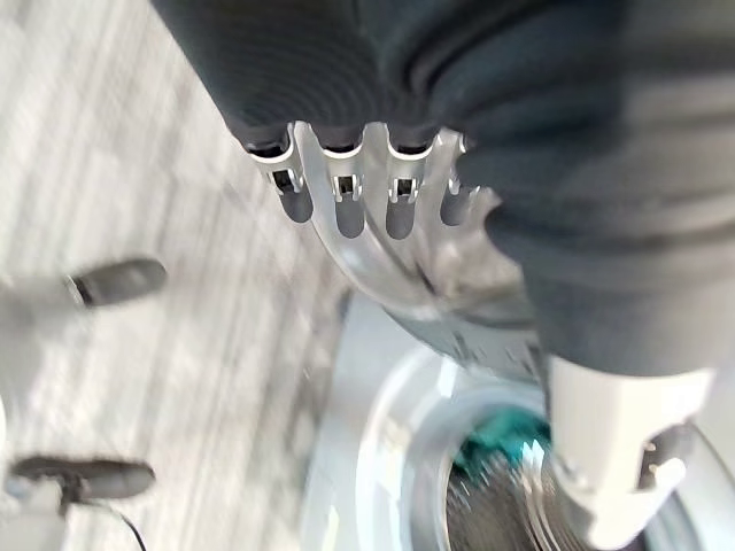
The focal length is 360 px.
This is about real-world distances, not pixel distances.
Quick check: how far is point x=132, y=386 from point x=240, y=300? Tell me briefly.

Best guess: 20.0 cm.

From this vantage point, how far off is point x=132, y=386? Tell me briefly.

Somewhere near 54.2 cm.

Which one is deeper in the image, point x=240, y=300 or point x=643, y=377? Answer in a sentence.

Point x=240, y=300 is the farther one.

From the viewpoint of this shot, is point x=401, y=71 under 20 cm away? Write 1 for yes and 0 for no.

1

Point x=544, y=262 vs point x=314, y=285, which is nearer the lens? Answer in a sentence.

Point x=544, y=262 is in front.

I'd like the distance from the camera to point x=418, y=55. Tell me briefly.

Close to 6.0 cm.

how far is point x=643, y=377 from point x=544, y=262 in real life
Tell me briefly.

Around 2.6 cm, point to point.

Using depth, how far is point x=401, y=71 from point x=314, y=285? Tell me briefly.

Approximately 61.1 cm.

